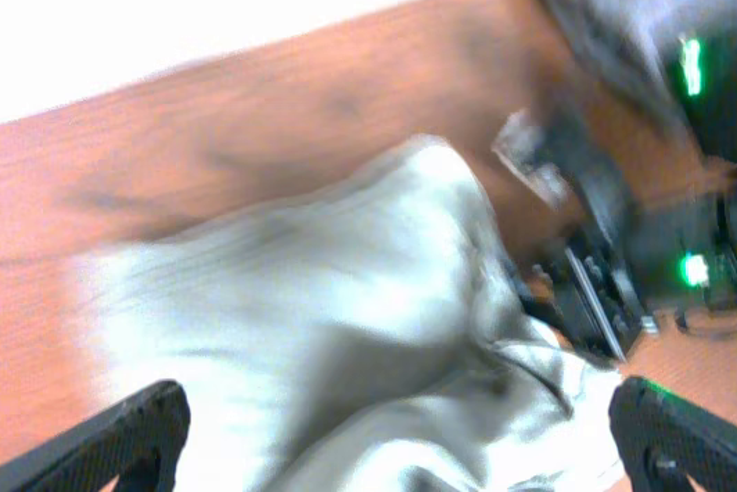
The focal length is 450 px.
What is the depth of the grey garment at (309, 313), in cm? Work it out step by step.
Actual size: about 30.5 cm
Endpoints: (85, 313), (522, 313)
Apparent size = 522 - 85 = 437 px
Depth = focal length * actual size / apparent size = 450 * 30.5 / 437 = 31.4 cm
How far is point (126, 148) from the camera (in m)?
0.361
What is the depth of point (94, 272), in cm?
32.4
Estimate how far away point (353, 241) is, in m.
0.323
